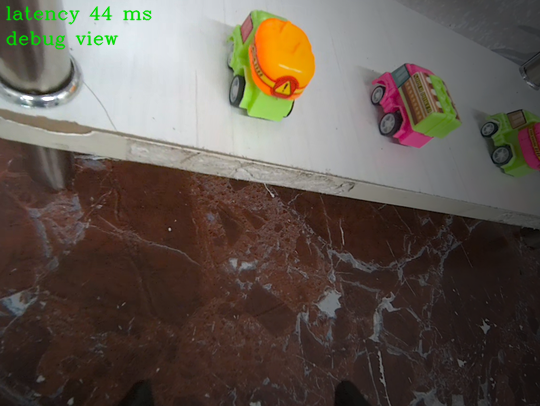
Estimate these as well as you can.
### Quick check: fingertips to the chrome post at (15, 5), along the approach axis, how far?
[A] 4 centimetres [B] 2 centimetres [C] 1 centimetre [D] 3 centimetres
[A]

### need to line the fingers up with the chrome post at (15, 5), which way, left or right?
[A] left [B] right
[A]

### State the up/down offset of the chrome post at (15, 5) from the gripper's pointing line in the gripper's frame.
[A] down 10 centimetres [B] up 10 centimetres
[B]

